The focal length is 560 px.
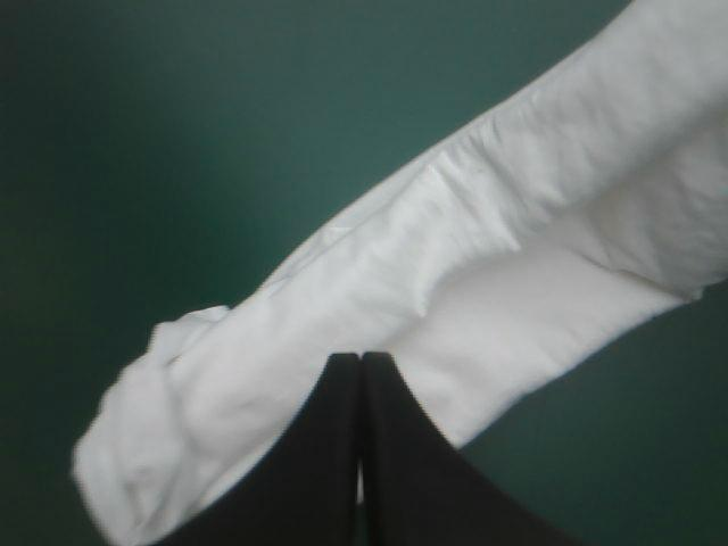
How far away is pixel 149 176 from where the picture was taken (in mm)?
303

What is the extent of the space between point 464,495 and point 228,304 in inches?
9.44

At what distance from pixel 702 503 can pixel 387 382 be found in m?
0.248

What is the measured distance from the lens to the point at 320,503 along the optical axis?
0.218 feet

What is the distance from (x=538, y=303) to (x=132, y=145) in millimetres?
224

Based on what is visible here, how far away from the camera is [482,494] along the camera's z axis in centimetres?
6.9

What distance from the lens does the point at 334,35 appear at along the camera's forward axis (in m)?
0.297

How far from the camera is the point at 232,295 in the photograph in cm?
29.4

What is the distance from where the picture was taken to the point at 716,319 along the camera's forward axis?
274 mm

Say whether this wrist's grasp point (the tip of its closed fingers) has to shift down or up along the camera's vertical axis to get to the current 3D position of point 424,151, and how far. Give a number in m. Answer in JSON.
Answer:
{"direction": "up", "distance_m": 0.080}

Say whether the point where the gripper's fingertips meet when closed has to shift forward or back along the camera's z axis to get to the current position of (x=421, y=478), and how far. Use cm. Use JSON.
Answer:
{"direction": "back", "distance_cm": 4.7}

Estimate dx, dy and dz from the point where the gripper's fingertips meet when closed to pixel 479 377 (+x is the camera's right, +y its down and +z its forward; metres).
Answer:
(0.053, 0.029, 0.137)

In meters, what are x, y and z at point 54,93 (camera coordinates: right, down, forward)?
(-0.166, -0.082, 0.309)

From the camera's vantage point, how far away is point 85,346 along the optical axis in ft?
0.981

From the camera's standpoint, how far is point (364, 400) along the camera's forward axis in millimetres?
96

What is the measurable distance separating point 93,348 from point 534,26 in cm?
28.3

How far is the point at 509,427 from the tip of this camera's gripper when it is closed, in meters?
0.182

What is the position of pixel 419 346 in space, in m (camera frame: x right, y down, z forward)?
(0.027, 0.046, 0.256)

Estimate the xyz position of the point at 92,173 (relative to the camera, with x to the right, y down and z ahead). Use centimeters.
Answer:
(-14.4, -3.9, 30.5)

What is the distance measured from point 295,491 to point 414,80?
25.5cm

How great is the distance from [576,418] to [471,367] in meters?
0.064

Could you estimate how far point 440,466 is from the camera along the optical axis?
0.247ft
